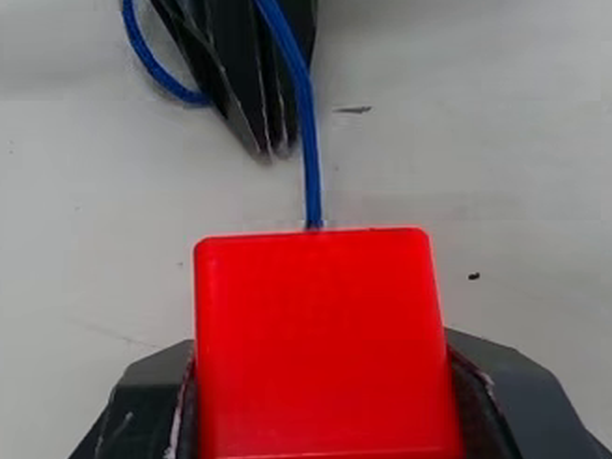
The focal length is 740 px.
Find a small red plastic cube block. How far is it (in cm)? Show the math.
Location: (323, 366)
Edges: (198, 382), (448, 371)
Apparent span = √((448 − 198)² + (382 − 371)²) = 250 px
Physical span ≈ 2.7 cm
Depth = focal length × physical span / apparent span = 740 × 2.7 / 250 = 8.0 cm
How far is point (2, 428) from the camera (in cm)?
10.6
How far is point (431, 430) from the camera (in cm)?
7.6
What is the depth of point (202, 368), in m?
0.082
